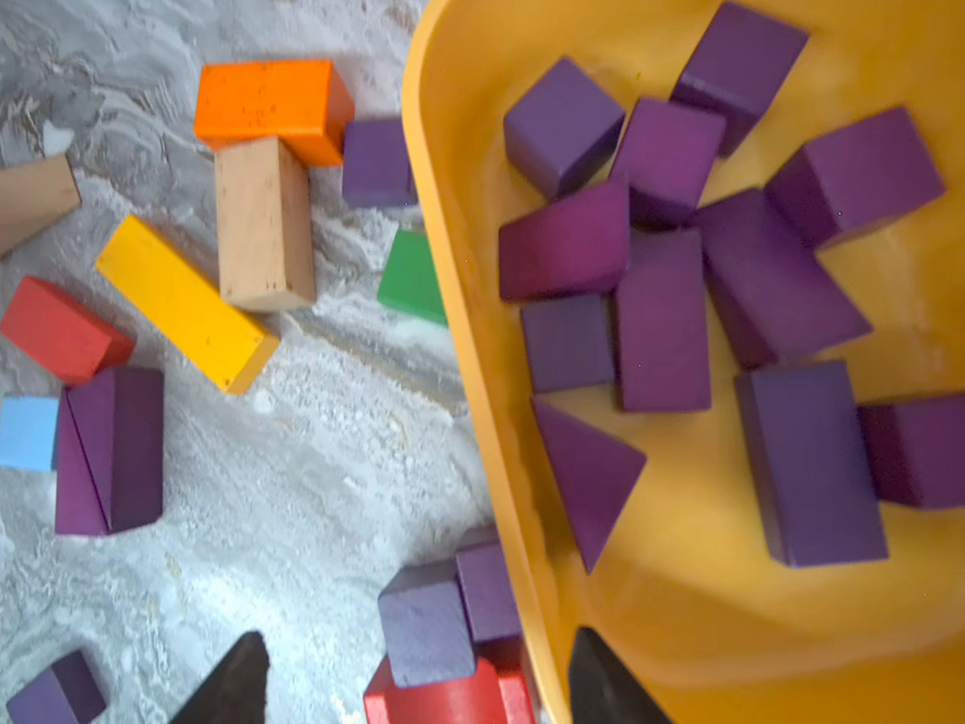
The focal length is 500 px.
In image pixel coordinates, with x growing rightward, does the dozen purple bricks at (659, 318) have a smaller x value than the red arch at (451, 715)? -> no
From the camera's view, which way should the gripper move to get away from the dozen purple bricks at (659, 318): left or right? -> left
